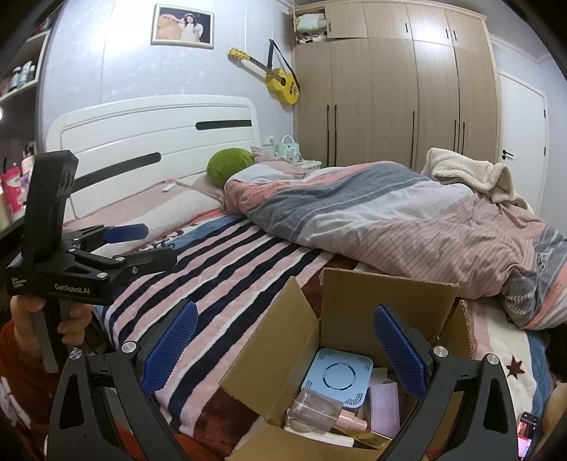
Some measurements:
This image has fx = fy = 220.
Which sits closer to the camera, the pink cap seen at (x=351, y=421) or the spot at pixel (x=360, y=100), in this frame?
The pink cap seen at (x=351, y=421).
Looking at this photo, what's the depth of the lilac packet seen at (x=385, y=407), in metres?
0.188 m.
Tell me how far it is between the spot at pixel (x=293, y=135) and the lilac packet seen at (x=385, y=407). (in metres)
2.417 m.
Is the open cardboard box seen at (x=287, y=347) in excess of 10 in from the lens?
Nope.
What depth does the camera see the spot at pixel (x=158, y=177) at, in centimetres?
97.9 cm.
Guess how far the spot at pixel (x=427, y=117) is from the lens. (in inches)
54.3 in.
